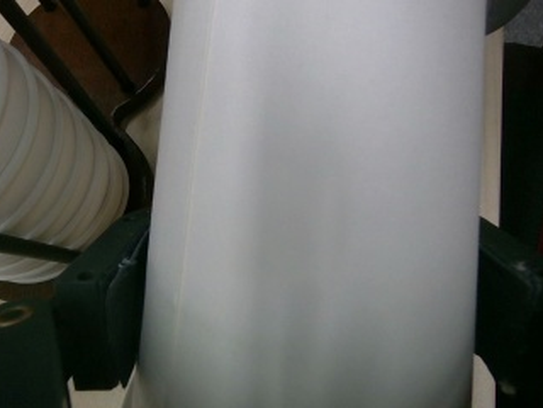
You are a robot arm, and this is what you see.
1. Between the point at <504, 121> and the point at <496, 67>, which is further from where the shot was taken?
point at <504, 121>
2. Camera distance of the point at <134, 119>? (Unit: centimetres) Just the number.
21.8
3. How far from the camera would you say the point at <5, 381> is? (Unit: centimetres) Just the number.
4.7
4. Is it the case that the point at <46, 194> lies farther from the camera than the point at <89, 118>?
no
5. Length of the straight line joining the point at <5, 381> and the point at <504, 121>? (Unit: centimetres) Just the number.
30.5
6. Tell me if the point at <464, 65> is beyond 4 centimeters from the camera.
yes
